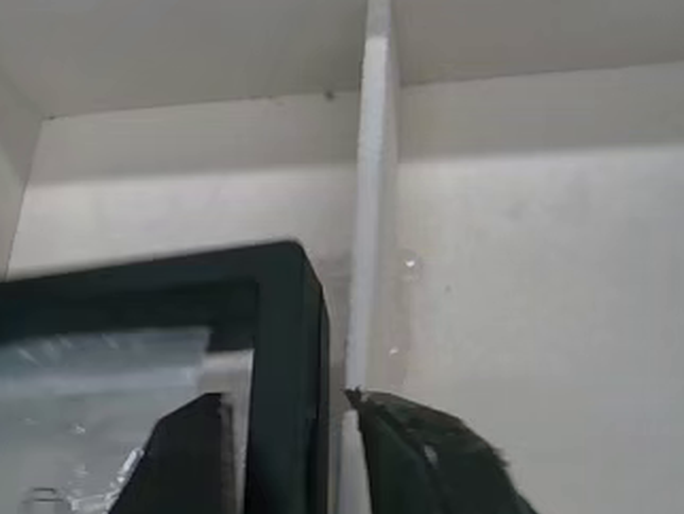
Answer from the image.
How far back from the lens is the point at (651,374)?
133 millimetres.

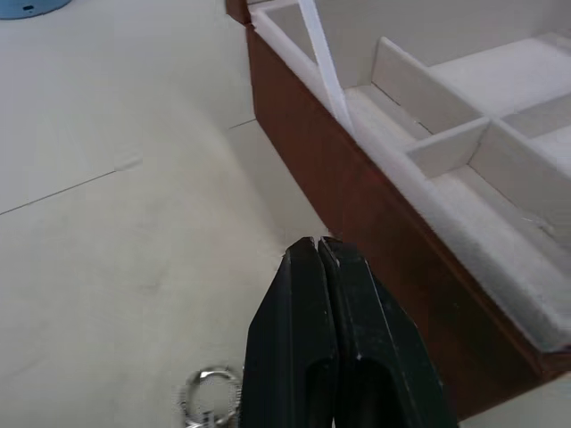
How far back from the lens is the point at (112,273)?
148 millimetres.

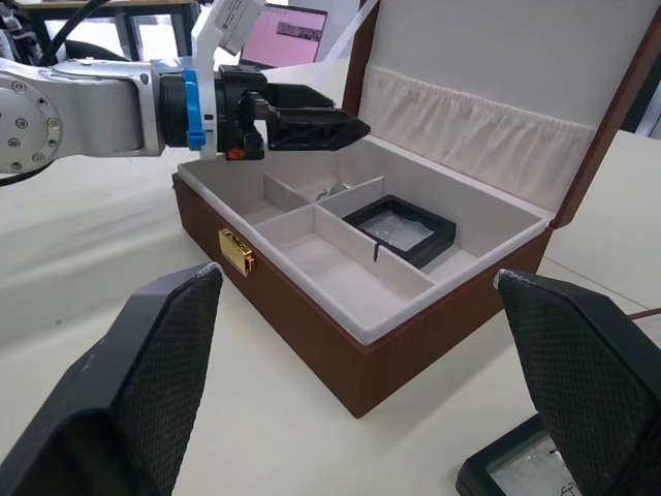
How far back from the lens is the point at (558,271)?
308 millimetres.

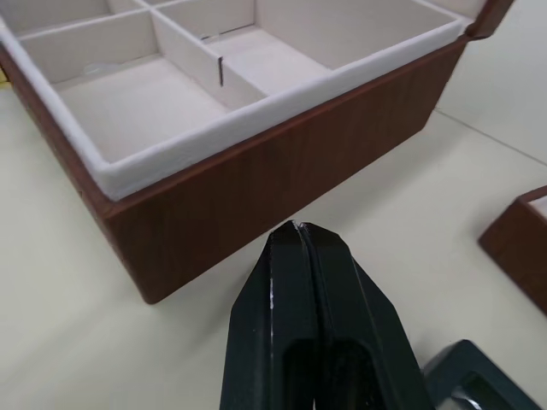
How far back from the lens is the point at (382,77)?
129 millimetres.

